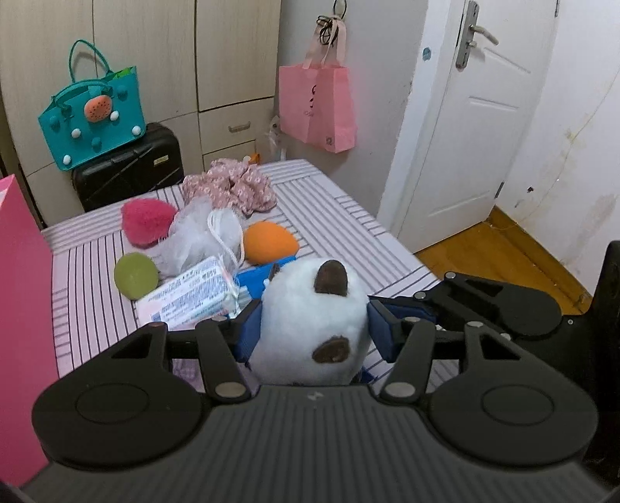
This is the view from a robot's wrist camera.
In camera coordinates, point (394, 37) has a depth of 58.8 cm.
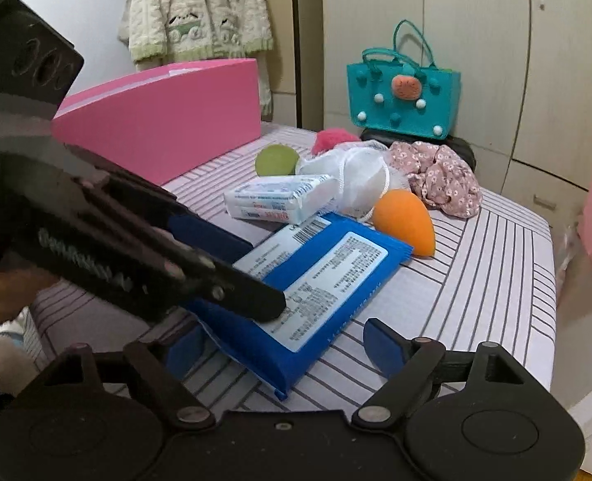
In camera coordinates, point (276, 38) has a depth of 109.6 cm.
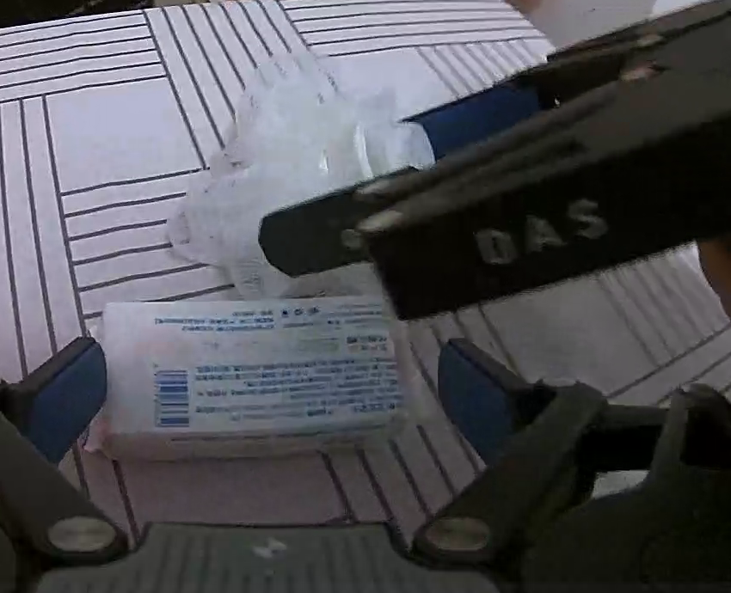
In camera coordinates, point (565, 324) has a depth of 22.5 cm.
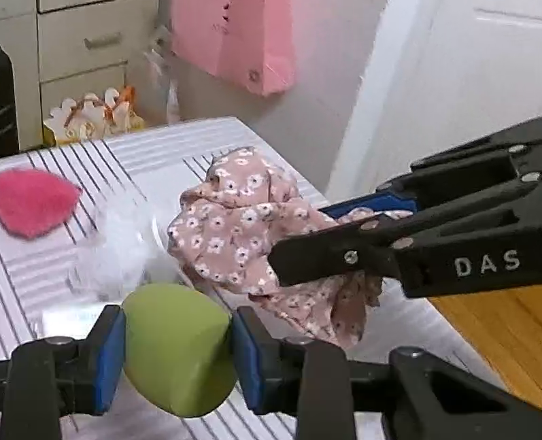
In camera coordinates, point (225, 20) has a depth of 96.1 cm.
